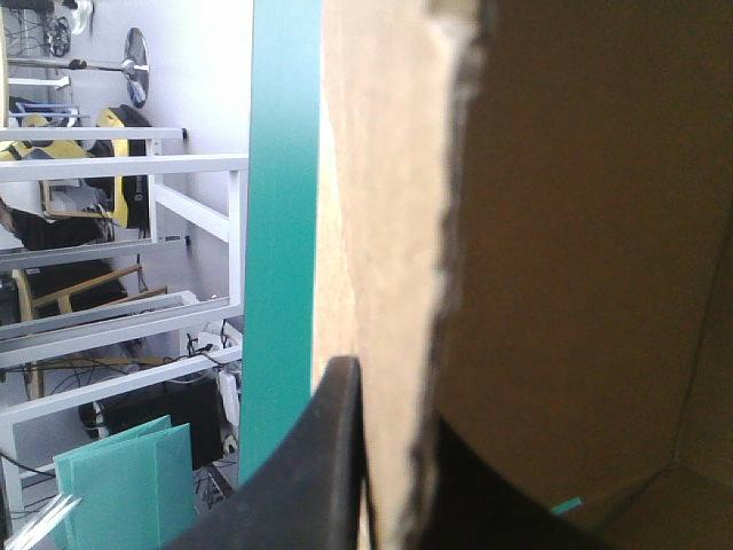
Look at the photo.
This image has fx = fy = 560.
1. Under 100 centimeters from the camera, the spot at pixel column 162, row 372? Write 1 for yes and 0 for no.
0
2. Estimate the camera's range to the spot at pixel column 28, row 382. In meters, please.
3.246 meters
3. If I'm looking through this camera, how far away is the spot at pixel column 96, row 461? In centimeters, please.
182.3 centimeters
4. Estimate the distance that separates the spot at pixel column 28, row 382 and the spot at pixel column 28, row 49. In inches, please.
139.7 inches
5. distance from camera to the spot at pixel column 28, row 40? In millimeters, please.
5324 millimeters
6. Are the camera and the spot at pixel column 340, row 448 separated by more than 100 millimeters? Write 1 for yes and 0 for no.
0
